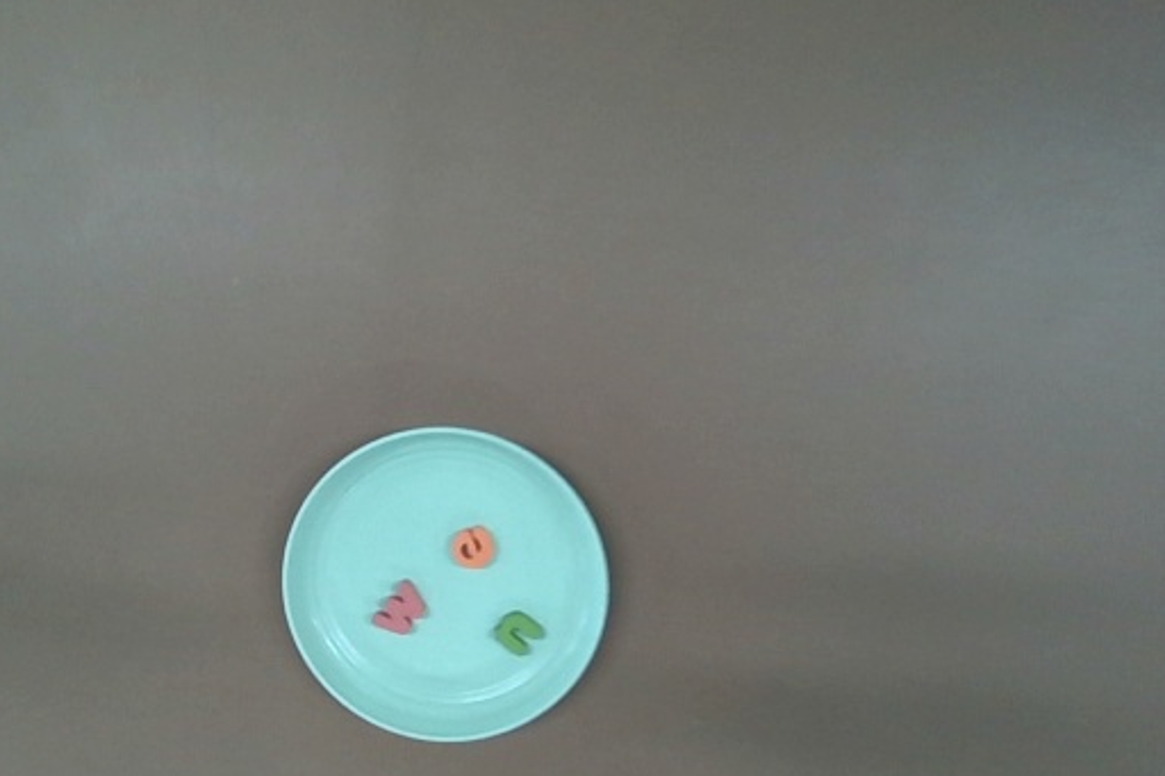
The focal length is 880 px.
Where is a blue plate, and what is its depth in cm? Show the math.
Position in the image: (444, 670)
Edges: (283, 584), (606, 584)
Apparent size = 606 - 283 = 323 px
True size ~ 19.7 cm
Depth = focal length * true size / apparent size = 880 * 19.7 / 323 = 53.7 cm
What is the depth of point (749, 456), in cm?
52.0
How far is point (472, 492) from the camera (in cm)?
53.8
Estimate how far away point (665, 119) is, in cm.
48.9
